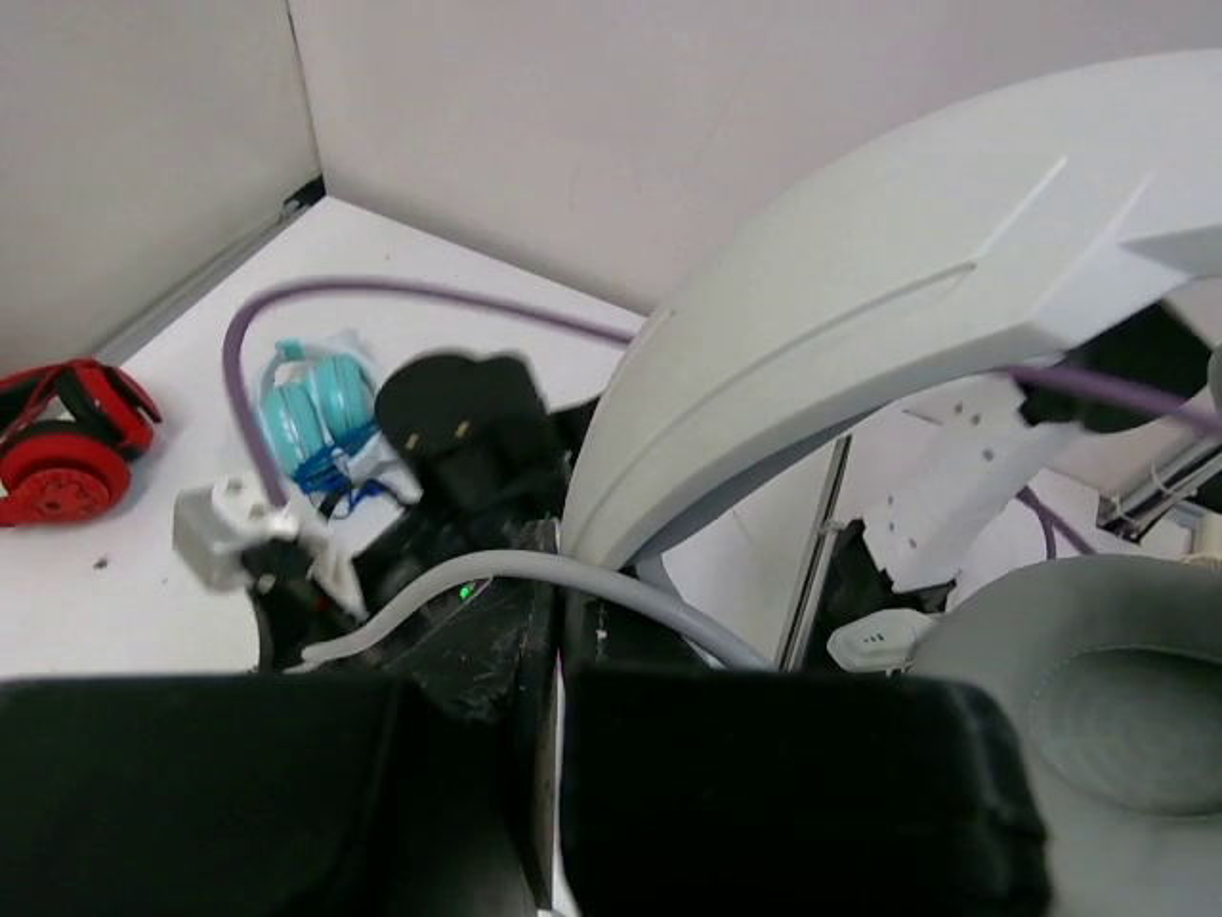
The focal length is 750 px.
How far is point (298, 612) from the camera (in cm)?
32.6
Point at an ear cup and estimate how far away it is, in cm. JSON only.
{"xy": [291, 425], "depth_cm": 64.3}
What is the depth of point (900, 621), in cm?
54.9
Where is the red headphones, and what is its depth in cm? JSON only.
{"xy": [65, 472], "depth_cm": 58.2}
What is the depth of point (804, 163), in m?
0.70
